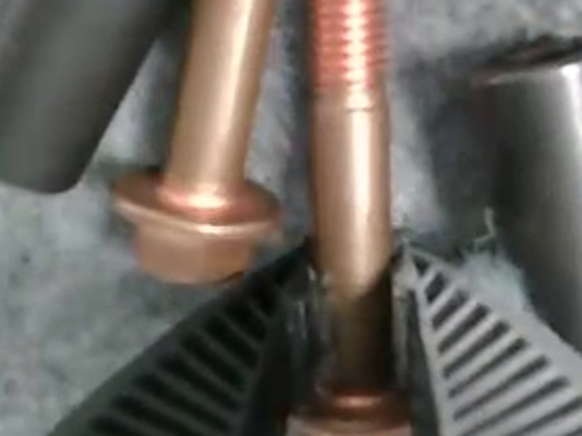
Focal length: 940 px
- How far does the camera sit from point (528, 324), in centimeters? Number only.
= 10.0
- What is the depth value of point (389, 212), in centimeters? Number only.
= 11.0
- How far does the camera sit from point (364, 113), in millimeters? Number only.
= 105
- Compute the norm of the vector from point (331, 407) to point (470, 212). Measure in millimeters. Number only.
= 29
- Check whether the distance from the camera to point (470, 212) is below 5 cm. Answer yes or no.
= No
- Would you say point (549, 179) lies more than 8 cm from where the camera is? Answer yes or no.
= Yes
